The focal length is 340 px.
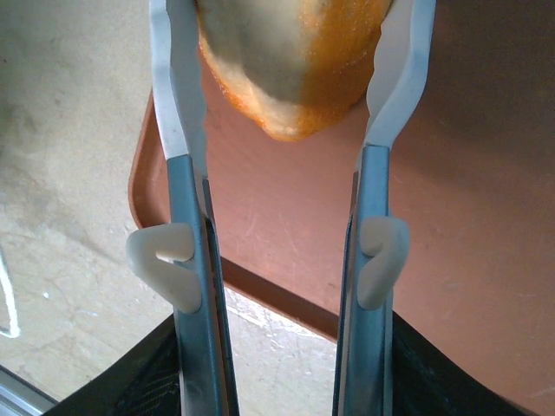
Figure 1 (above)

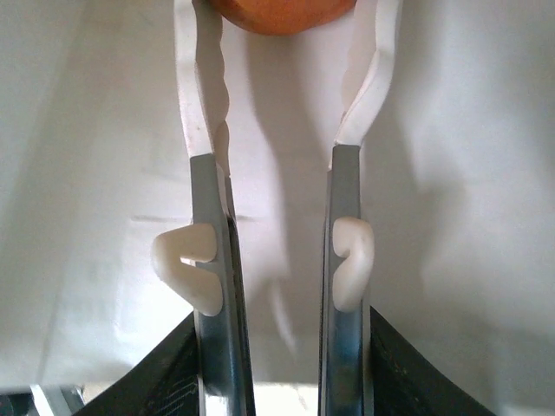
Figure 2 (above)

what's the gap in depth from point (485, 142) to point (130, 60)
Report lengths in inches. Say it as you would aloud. two inches
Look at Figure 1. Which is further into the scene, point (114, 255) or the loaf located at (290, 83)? point (114, 255)
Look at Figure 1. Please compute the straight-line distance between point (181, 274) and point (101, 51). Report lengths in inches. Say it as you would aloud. seven inches
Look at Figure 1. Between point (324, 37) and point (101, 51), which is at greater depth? point (101, 51)
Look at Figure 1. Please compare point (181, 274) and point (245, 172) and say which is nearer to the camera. point (181, 274)
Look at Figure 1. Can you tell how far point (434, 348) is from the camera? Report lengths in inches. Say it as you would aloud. three inches
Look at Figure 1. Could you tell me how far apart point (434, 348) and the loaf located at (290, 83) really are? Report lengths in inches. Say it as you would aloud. four inches
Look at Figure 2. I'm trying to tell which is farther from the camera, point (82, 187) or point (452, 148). point (82, 187)
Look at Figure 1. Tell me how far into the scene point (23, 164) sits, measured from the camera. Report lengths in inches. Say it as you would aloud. nine inches
